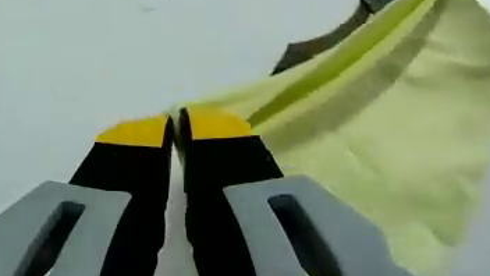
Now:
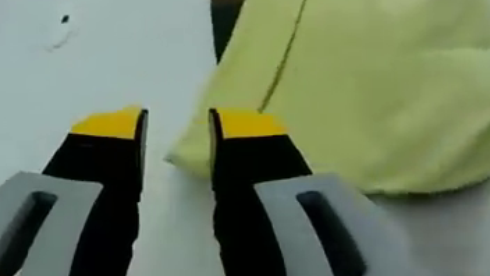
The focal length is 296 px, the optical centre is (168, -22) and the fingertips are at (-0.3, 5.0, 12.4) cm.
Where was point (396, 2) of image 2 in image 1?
[410, 156]
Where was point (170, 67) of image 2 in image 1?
[218, 85]
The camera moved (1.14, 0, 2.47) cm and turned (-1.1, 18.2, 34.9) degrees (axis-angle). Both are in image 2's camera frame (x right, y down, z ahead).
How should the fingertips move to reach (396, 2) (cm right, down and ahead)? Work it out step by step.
In image 1: (410, 156)
Lens distortion: too large to triangulate
Estimated depth: about 14.4 cm
Right of the camera: about 14.2 cm
Down from the camera: about 1.5 cm
From the fingertips = (right, down, depth) - fingertips = (14.2, 1.5, 14.4) - (-0.3, 5.0, 12.4) = (14.5, -3.5, 2.0) cm
Between the fingers? no
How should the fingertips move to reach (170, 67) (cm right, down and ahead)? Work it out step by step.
In image 1: (218, 85)
Lens distortion: too large to triangulate
Estimated depth: about 19.2 cm
Right of the camera = (x - centre x) * depth / focal length = (170 - 168) * 19.2 / 296 = 0.1 cm
Down from the camera = (y - centre y) * depth / focal length = (67 - (-22)) * 19.2 / 296 = 5.8 cm
From the fingertips = (right, down, depth) - fingertips = (0.1, 5.8, 19.2) - (-0.3, 5.0, 12.4) = (0.4, 0.8, 6.8) cm
Between the fingers? no
